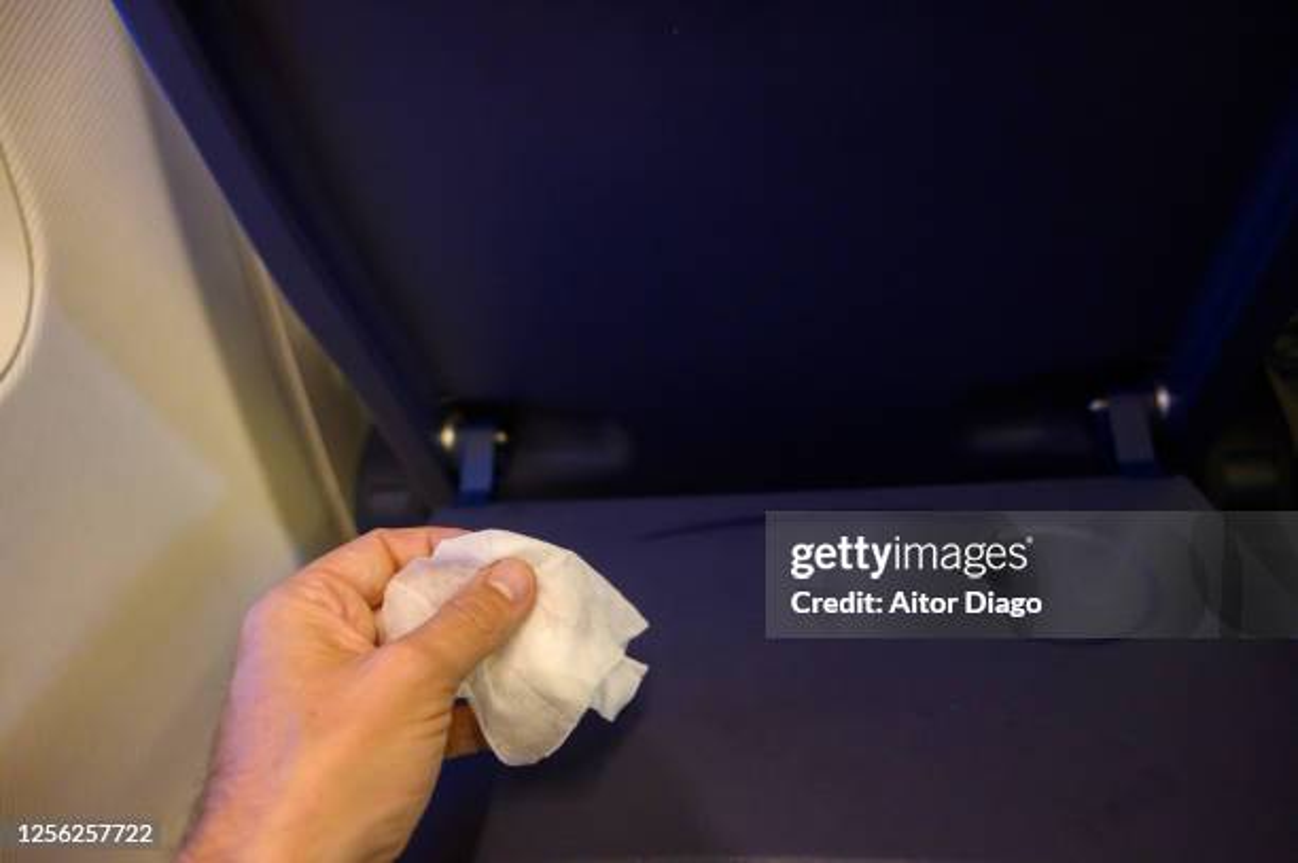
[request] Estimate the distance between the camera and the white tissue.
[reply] 17.3 inches.
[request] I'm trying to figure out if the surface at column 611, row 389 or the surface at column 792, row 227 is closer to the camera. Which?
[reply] Closer: the surface at column 792, row 227
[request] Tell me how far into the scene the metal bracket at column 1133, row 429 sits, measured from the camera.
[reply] About 24.2 inches from the camera.
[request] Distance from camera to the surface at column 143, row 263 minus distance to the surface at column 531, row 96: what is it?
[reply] That's about 4.1 inches.
